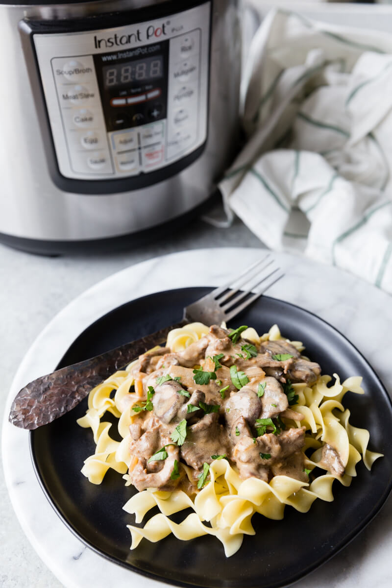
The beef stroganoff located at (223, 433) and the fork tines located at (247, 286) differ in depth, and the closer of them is the beef stroganoff.
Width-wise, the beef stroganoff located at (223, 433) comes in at 146 millimetres.
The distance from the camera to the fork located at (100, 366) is 494 millimetres.
